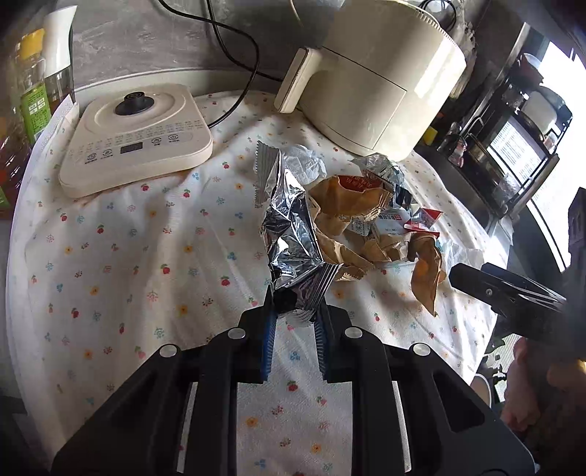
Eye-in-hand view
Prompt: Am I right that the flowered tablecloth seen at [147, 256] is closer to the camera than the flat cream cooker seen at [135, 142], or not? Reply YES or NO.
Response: YES

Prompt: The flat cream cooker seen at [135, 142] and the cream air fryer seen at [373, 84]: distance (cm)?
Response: 28.9 cm

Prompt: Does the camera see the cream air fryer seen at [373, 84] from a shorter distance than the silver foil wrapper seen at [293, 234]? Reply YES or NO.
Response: NO

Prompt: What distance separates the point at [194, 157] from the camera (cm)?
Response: 18.7 cm or so.

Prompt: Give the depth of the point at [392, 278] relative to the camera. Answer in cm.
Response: I'd say 20.8 cm.

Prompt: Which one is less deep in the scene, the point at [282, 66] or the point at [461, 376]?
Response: The point at [461, 376] sits closer.

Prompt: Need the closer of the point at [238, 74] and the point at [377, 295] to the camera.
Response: The point at [377, 295], by the look of it.

